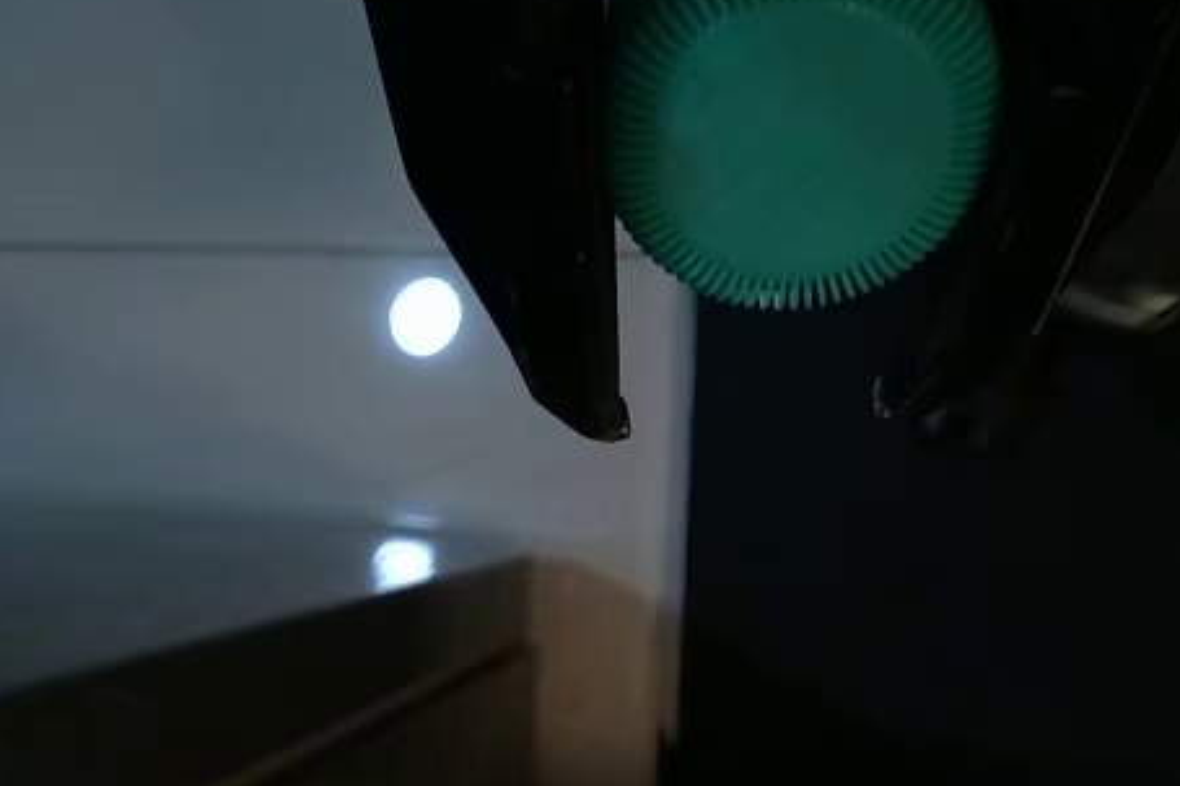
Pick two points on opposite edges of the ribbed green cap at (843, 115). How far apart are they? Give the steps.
True size ≈ 2.8 cm
Endpoints: (608, 115), (997, 115)
Size in pixels = 997 - 608 = 389 px
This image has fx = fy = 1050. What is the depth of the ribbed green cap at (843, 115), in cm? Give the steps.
Distance = focal length × true size / size in pixels = 1050 × 2.8 / 389 = 7.6 cm
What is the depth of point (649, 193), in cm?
8.1
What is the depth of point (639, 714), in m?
0.724
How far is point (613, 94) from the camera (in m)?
0.074
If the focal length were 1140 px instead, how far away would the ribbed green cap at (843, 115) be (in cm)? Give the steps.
Distance = focal length × true size / size in pixels = 1140 × 2.8 / 389 = 8.2 cm
